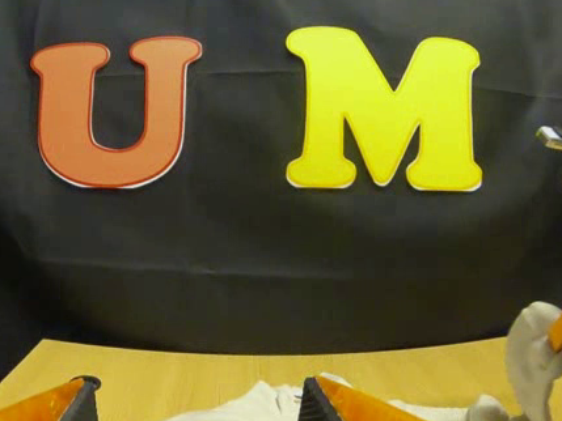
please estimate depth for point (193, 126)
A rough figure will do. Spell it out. twenty-five inches
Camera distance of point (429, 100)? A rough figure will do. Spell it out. twenty-five inches
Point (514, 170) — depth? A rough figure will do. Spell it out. twenty-six inches
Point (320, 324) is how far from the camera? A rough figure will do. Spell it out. twenty-seven inches
